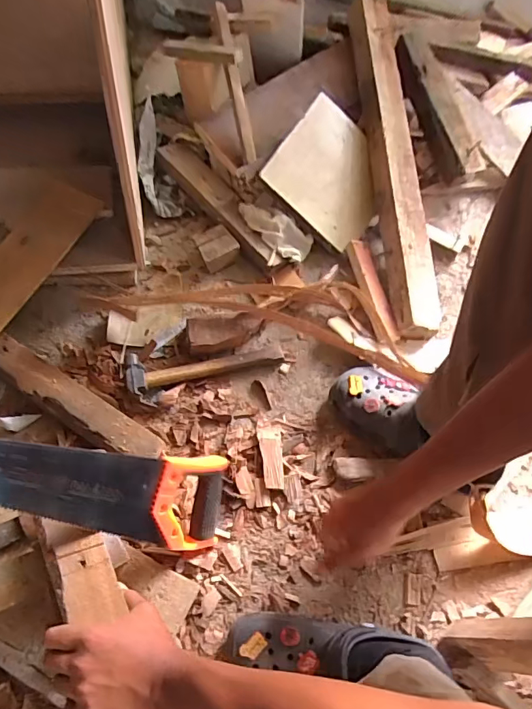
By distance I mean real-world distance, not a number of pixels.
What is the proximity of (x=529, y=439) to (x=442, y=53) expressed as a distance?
0.953m

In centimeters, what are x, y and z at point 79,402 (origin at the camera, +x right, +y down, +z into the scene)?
(-26.7, 7.2, 62.5)

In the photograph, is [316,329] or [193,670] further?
[316,329]

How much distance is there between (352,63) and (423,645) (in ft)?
3.109

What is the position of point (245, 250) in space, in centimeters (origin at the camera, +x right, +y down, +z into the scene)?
(-4.1, -16.2, 81.0)

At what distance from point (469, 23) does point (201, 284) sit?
83.9cm

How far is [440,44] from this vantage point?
3.567ft

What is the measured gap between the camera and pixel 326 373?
746 millimetres

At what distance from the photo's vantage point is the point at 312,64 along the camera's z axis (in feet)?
3.162

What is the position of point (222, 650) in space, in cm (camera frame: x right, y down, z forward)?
(-5.4, 36.6, 49.9)

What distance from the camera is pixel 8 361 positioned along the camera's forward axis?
0.645 metres

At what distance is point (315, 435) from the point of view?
2.234 ft

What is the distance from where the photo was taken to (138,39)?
113.3 centimetres

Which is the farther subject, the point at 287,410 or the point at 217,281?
the point at 217,281

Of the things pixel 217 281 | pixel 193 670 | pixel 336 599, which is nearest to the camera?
pixel 193 670

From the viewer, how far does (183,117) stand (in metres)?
0.978

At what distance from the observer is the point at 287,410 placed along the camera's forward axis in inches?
27.67

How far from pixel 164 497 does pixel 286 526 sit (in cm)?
20.1

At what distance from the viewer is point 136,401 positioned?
2.162ft

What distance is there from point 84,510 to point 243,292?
0.466 m

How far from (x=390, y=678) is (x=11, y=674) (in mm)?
409

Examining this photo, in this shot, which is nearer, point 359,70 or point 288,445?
point 288,445

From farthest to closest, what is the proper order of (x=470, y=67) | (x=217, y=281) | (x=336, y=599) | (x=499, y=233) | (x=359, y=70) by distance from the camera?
(x=470, y=67), (x=359, y=70), (x=217, y=281), (x=336, y=599), (x=499, y=233)
